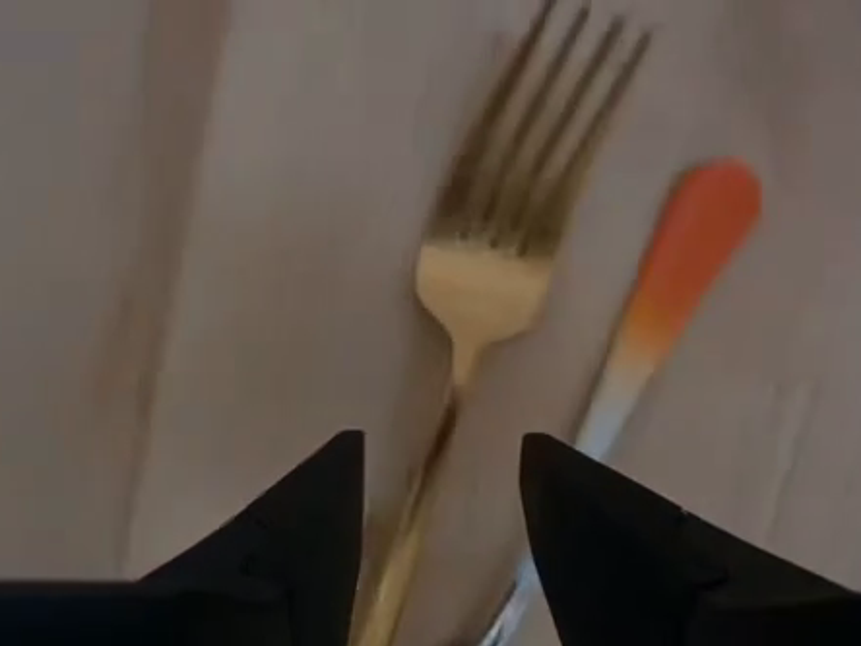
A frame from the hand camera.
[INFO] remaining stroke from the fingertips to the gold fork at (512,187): 3.3cm
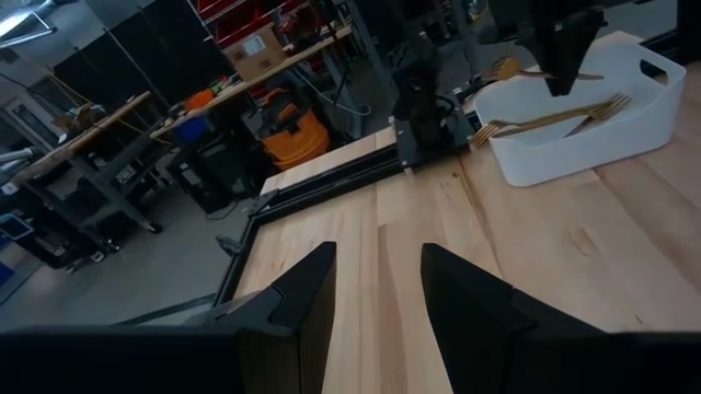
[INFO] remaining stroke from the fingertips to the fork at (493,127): 33.6cm
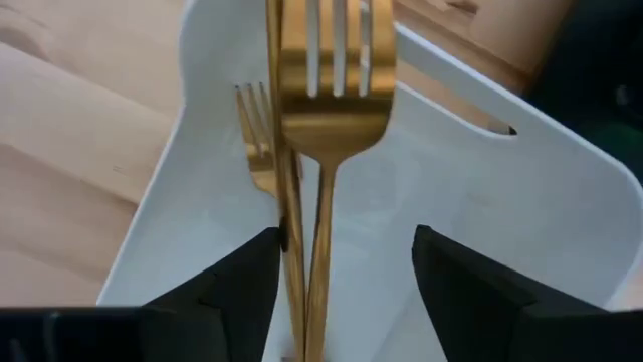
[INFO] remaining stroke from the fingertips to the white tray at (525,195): 6.1cm
